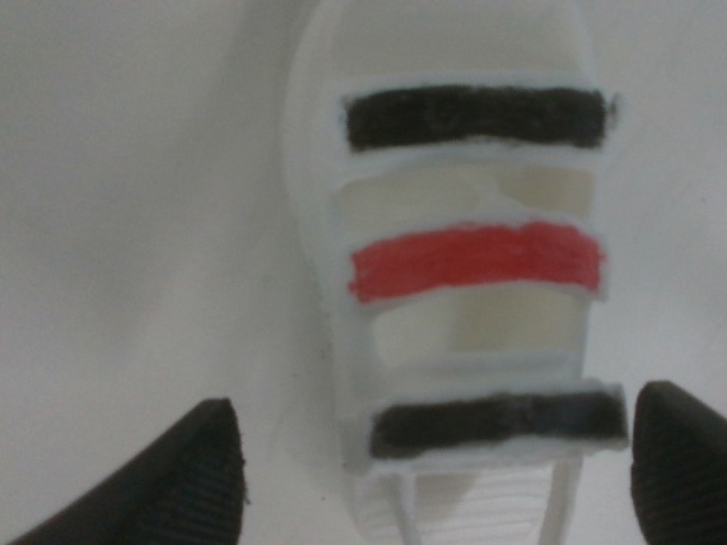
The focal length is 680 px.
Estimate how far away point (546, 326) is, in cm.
10.8
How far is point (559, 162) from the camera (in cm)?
10.6
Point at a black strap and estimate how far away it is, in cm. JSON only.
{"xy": [474, 117], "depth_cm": 10.4}
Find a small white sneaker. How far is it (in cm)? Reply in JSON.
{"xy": [459, 227], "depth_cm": 10.3}
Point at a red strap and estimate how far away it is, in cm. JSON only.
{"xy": [474, 261], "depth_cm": 10.4}
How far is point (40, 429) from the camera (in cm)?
14.2
